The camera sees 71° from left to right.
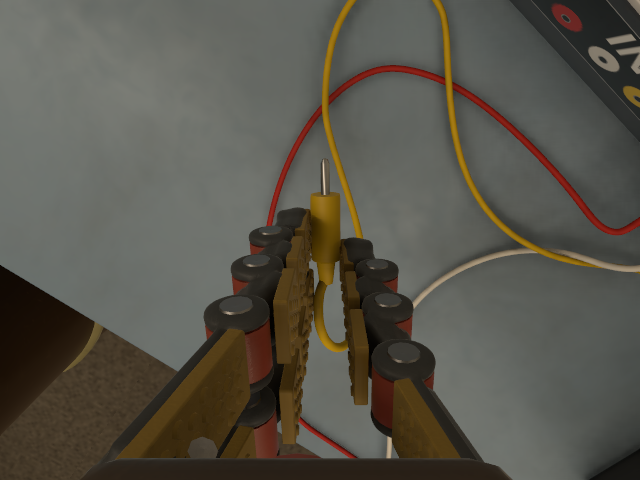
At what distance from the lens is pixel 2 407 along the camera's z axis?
0.509 metres

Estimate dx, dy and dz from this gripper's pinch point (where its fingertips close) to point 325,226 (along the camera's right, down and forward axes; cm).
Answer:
(0.0, -2.0, 0.4)

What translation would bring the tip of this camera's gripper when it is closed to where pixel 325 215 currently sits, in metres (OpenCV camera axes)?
(0.000, -0.024, 0.003)

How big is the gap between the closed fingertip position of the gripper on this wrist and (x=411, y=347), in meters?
0.066

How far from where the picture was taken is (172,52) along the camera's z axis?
0.279m

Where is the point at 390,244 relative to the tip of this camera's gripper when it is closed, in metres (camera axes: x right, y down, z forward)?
(0.048, -0.011, 0.146)

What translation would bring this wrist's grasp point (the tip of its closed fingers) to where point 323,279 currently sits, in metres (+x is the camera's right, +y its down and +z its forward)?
(-0.001, 0.002, 0.013)

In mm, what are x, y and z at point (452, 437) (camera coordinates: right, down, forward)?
(24, 36, 82)

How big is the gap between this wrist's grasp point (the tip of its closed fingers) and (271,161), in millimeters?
151

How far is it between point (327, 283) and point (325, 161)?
49 mm

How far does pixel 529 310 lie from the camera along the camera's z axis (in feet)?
1.074

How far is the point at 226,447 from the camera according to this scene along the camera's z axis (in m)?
0.098

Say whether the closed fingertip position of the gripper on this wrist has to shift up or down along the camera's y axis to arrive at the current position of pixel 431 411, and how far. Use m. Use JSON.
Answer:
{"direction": "down", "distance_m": 0.020}

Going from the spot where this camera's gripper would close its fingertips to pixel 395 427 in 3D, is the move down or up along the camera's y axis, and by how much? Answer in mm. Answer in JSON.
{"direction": "down", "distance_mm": 28}

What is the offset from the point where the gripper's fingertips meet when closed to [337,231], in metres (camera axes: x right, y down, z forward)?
(0.005, -0.018, 0.007)

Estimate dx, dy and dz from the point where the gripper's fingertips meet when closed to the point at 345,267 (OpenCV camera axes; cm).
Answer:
(0.7, -0.5, -0.9)

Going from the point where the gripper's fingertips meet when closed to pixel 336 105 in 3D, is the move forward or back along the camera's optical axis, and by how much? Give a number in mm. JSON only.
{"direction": "forward", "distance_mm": 118}

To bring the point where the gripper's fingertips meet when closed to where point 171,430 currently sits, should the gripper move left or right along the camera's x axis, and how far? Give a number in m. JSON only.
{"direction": "left", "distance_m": 0.025}
